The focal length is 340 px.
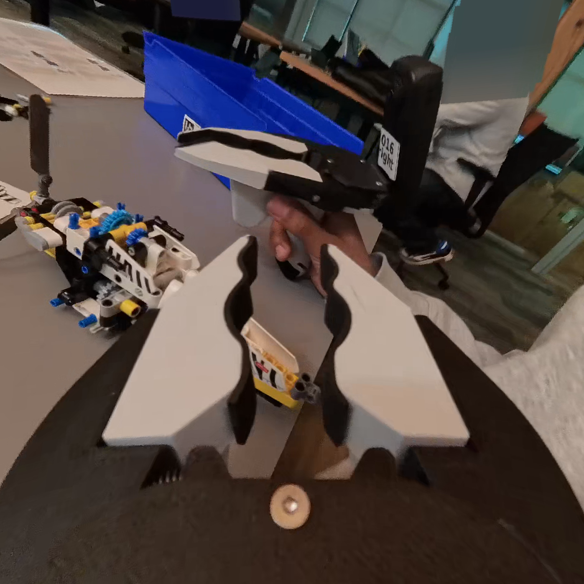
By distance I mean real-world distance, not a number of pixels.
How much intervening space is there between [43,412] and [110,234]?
0.097m

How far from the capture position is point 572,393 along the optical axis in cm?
23.9

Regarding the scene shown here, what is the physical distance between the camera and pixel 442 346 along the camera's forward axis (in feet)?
0.274

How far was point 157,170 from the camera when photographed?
393 millimetres

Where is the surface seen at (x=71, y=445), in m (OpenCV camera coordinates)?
(-0.040, 0.028, 0.064)

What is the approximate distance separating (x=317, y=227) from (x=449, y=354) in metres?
0.200

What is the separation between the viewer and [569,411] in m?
0.233

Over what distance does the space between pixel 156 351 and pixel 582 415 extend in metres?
0.278

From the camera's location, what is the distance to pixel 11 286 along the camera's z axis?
212mm

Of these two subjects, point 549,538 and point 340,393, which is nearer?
point 549,538

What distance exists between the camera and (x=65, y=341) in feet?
0.657

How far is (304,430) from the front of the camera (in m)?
0.225

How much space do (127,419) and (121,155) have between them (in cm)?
40.1

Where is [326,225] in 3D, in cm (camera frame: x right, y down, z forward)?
(3.0, -5.9, 28.5)

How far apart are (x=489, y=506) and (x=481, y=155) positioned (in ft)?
6.379

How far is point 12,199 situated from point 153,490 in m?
0.308

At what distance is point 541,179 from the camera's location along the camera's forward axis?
4000 mm

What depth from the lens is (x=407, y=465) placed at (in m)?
0.066

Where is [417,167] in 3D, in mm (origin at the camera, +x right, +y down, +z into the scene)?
(98, -98, 255)
